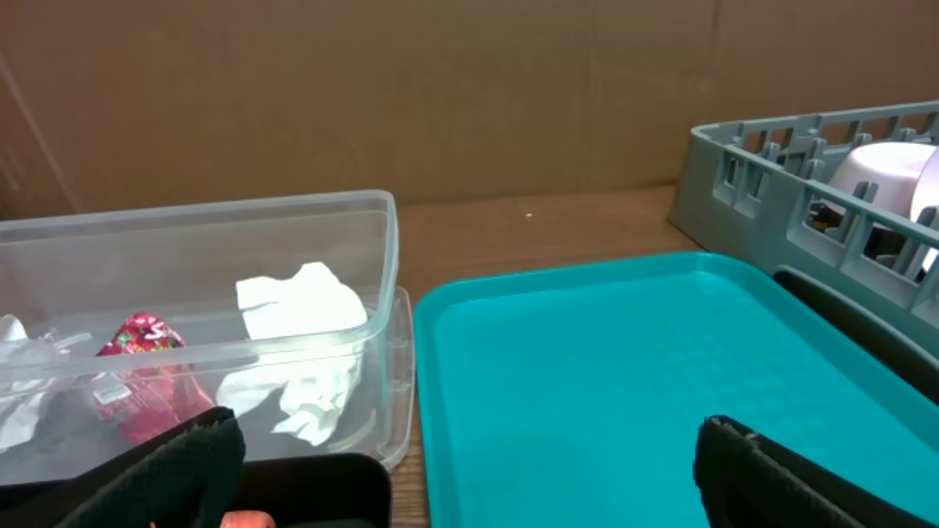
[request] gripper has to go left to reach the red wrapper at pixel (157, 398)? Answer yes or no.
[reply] Yes
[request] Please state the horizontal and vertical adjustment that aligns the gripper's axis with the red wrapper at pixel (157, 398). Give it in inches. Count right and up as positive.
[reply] -6.0, -3.5
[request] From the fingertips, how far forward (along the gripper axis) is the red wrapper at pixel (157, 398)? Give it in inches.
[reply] 4.3
